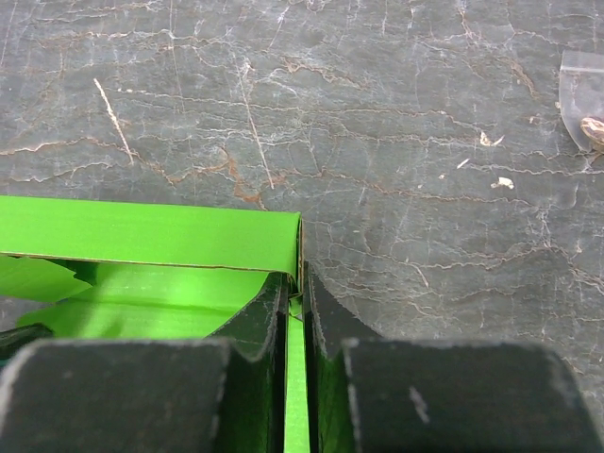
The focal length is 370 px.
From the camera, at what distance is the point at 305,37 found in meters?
0.222

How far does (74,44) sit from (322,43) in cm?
16.9

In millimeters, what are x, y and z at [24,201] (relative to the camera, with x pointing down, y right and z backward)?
(-8, -91, -120)

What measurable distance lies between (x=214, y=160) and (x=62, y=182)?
0.099m

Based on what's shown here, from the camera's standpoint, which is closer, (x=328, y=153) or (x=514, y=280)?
(x=514, y=280)

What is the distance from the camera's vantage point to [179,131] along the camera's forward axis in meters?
0.222

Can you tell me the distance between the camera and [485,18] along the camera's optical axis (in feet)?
0.683

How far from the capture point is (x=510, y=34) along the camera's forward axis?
0.204 metres

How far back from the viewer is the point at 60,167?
0.229 m

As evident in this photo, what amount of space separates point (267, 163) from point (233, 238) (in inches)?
4.05

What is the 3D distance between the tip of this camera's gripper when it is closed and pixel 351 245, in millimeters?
54

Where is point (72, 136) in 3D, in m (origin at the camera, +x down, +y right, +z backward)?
(-0.058, -0.145, -0.233)

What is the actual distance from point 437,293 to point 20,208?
17.7cm

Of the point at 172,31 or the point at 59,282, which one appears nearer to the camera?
the point at 59,282

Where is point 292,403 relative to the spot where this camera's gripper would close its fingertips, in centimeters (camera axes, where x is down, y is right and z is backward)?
(6.8, -0.2, -2.9)

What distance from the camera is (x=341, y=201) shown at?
0.200 m

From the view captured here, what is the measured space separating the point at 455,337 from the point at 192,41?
0.231 metres

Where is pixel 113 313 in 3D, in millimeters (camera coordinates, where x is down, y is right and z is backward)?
(45, -97, -190)

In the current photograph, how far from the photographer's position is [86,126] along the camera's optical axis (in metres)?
0.233

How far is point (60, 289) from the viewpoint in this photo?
0.181 meters

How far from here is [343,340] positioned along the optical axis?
0.076 meters

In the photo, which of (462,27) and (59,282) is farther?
(462,27)

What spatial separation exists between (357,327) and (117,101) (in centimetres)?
22.2

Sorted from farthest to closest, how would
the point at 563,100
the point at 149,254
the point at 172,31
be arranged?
1. the point at 172,31
2. the point at 563,100
3. the point at 149,254

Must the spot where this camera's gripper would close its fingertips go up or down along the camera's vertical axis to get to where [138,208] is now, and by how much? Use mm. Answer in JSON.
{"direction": "up", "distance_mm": 24}

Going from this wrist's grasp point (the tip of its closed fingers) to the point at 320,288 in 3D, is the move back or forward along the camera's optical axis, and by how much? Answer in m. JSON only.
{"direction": "back", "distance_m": 0.033}

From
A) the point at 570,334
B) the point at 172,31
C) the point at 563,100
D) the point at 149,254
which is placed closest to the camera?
the point at 149,254
